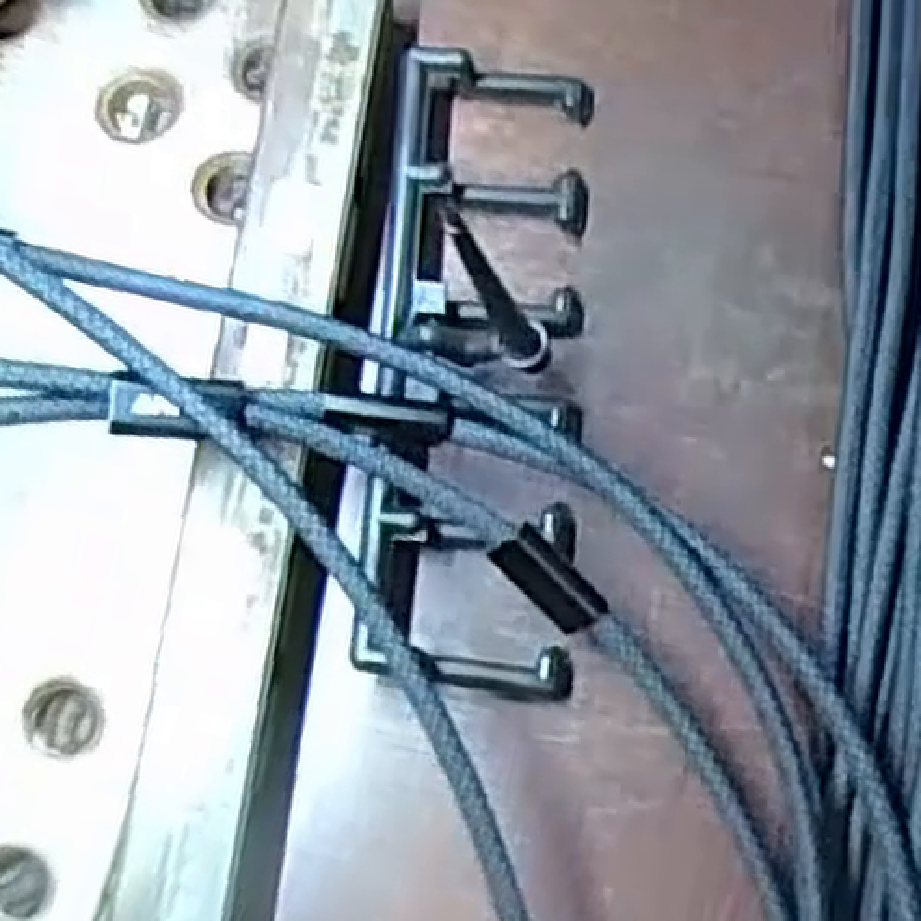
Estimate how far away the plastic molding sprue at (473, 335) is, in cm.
23.9
